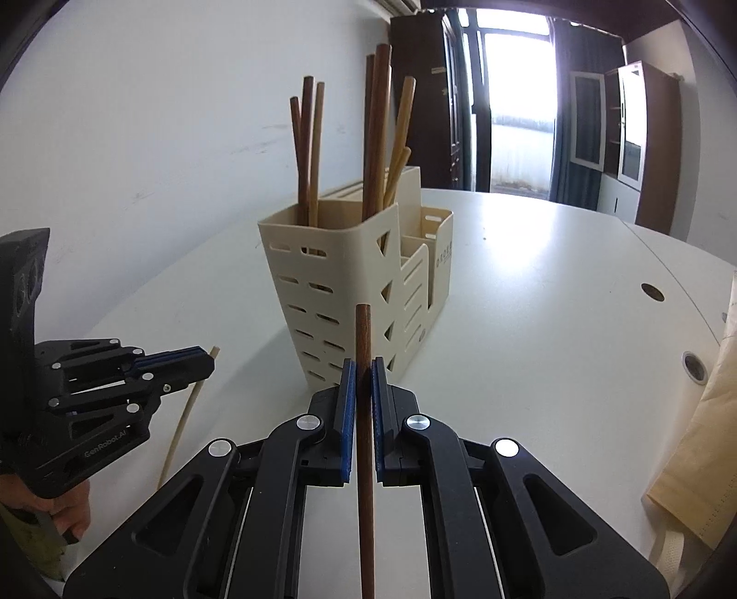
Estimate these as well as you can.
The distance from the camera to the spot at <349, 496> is 16.3cm.
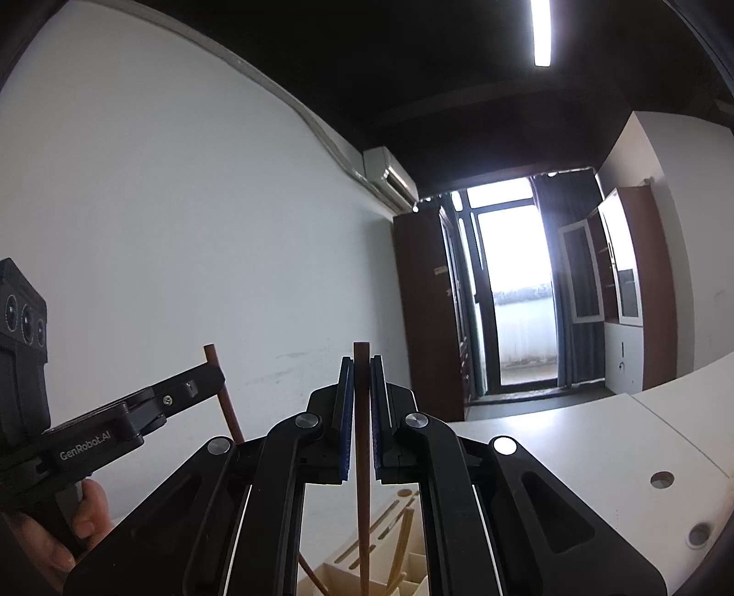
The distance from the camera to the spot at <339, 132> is 158.0cm.
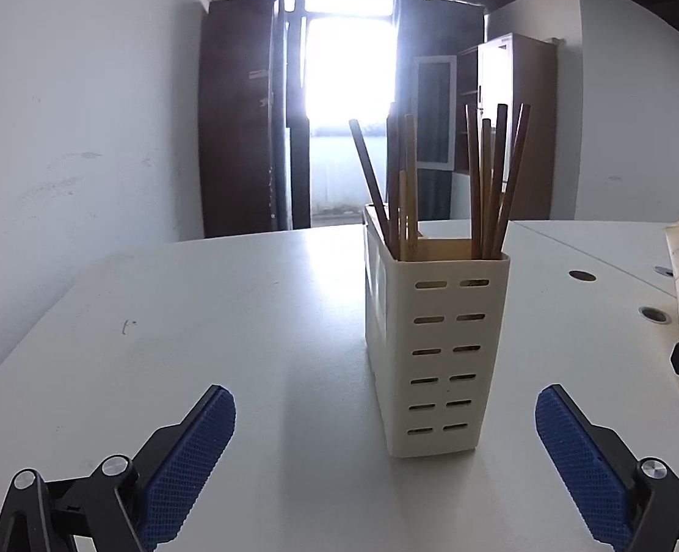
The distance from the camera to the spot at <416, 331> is 23.0cm.
